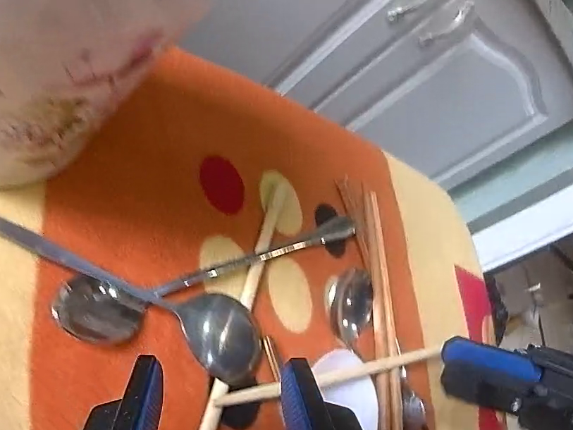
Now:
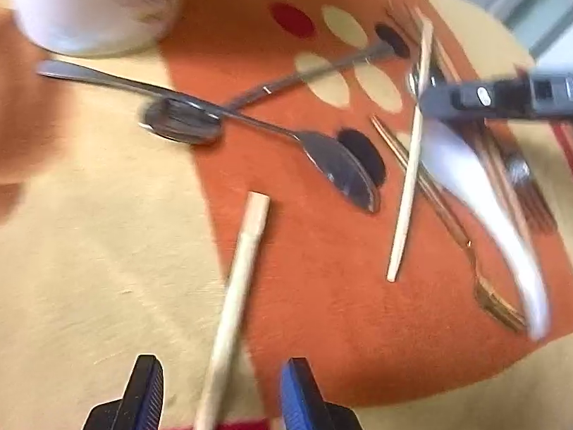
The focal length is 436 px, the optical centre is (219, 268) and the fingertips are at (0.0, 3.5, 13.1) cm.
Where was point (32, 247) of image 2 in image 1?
out of view
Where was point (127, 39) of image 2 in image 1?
[8, 175]
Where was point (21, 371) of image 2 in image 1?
out of view
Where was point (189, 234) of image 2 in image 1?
out of view
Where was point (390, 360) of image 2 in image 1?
out of view
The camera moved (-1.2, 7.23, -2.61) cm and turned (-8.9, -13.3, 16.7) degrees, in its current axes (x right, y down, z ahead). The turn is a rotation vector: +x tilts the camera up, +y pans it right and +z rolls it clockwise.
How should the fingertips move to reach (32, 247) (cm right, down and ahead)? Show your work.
In image 1: out of view, so can't triangulate
Estimated depth: about 15.5 cm
Right of the camera: about -7.1 cm
Down from the camera: about -0.8 cm
Offset = (right, down, depth) - fingertips = (-7.1, -0.8, 15.5) - (0.0, 3.5, 13.1) = (-7.1, -4.3, 2.4) cm
If I closed now, would that point be between the fingertips? no
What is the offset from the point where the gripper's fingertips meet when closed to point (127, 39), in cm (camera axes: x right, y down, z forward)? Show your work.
In image 1: (8, 175)
Lens distortion: too large to triangulate
Estimated depth: about 18.9 cm
Right of the camera: about -4.5 cm
Down from the camera: about -11.2 cm
Offset = (right, down, depth) - fingertips = (-4.5, -11.2, 18.9) - (0.0, 3.5, 13.1) = (-4.5, -14.7, 5.8) cm
If I closed now, would that point be between the fingertips? no
